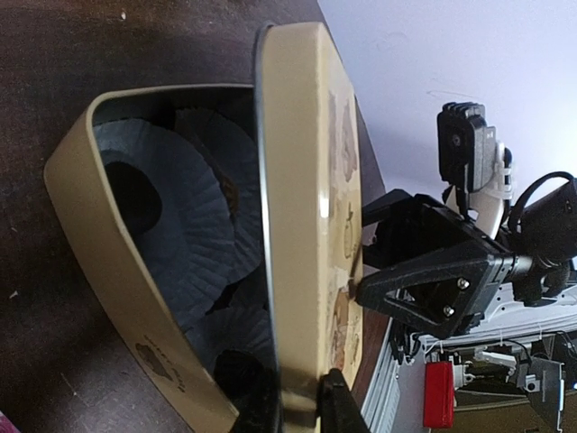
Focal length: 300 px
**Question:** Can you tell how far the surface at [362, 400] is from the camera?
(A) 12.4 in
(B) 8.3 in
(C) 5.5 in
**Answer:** A

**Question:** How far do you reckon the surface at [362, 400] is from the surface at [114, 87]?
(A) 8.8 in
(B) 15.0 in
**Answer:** B

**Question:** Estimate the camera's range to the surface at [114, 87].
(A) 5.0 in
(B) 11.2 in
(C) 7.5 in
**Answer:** A

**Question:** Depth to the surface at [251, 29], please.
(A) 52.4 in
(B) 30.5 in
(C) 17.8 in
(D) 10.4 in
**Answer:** D

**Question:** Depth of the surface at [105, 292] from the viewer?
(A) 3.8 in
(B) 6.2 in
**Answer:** A

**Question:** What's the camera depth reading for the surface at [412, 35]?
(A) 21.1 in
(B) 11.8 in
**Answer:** A

